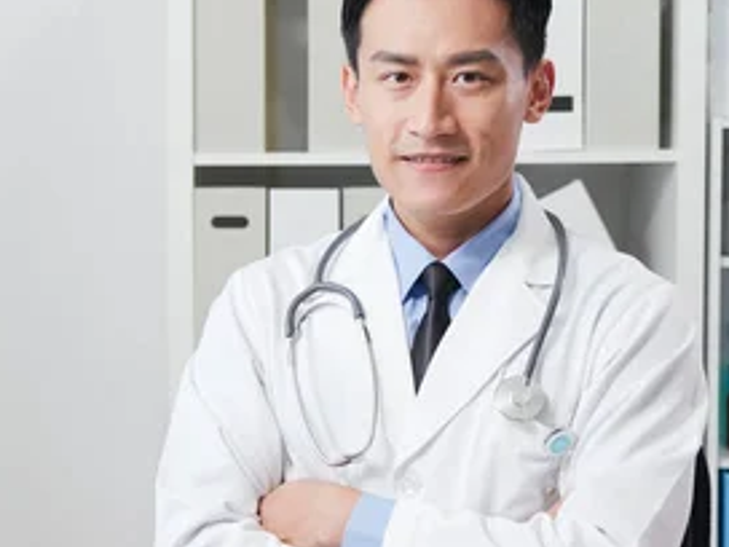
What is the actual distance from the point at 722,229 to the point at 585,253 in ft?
3.53

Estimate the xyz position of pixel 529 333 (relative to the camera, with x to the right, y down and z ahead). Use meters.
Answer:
(0.17, 0.06, 1.78)

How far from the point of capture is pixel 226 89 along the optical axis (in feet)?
8.76

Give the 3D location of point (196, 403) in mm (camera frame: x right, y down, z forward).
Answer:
(-185, 144, 1831)

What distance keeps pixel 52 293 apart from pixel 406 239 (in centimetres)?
138

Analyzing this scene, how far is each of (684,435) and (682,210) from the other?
105cm

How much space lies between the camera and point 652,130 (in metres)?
2.73

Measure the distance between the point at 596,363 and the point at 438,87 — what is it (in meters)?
0.34

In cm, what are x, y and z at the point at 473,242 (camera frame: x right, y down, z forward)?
(12, -3, 186)

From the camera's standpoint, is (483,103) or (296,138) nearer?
(483,103)

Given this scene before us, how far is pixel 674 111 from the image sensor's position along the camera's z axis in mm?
2751

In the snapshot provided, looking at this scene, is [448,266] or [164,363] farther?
[164,363]

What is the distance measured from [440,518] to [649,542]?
21cm

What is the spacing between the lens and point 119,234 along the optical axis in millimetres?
3087

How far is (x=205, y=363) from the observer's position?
1.87m

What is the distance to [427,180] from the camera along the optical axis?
1.78m

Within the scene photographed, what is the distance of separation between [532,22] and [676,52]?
95cm

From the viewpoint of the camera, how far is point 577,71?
8.92 ft

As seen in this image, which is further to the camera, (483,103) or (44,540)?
(44,540)

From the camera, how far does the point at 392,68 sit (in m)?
1.82

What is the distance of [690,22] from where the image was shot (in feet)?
8.89
